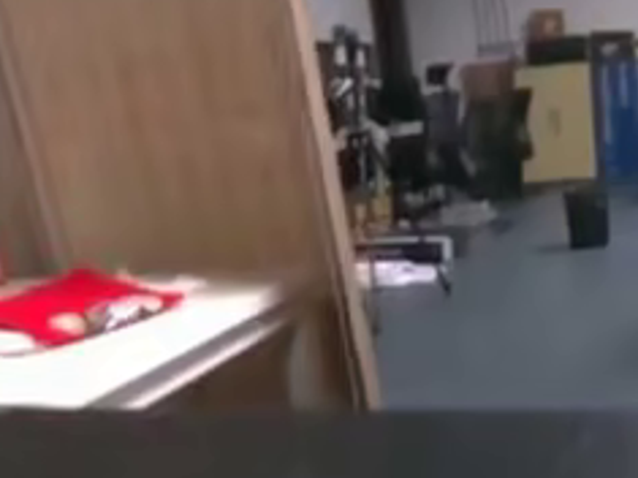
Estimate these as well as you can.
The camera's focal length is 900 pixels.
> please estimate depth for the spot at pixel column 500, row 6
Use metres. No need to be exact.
The depth is 7.53 m.
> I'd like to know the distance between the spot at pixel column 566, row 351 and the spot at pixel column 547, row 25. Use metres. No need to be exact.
They're about 4.73 m apart.
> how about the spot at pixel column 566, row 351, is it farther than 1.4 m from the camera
yes
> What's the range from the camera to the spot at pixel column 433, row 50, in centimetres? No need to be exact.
Estimated at 789 cm.
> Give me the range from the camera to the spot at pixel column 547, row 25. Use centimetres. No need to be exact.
The spot at pixel column 547, row 25 sits about 740 cm away.
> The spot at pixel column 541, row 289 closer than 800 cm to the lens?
yes
